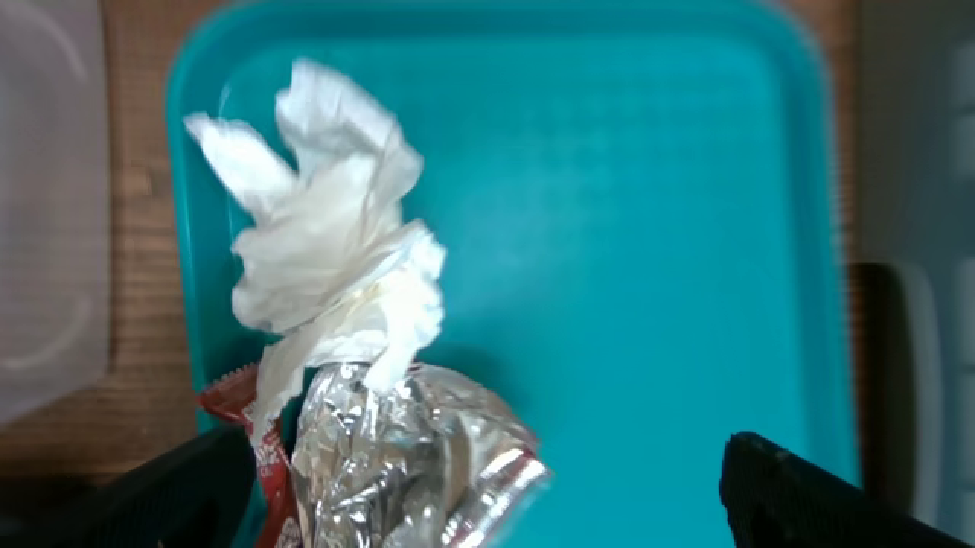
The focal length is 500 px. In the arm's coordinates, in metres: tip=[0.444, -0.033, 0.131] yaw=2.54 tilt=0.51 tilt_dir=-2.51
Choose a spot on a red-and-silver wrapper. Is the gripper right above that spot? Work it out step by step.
Red-and-silver wrapper: at (418, 466)
Spot straight below the gripper: (432, 355)
Gap right in the image ≈ -0.007 m
Gap up in the image ≈ -0.040 m
Image right, in the arm's axes = (cos(yaw), sin(yaw)) = (cos(2.54), sin(2.54)) = (-0.824, 0.566)
Image up, in the arm's axes = (-sin(yaw), cos(yaw)) = (-0.566, -0.824)
Move = gap right · image right + gap up · image up = -0.007 · (-0.824, 0.566) + (-0.040) · (-0.566, -0.824) = (0.028, 0.029) m
New position = tip + move = (0.444, -0.033) + (0.028, 0.029) = (0.472, -0.004) m
Distance to move = √(0.028² + 0.029²) = 0.040 m
Lined up (within 0.02 m)? 0.040 ≥ 0.02, so no
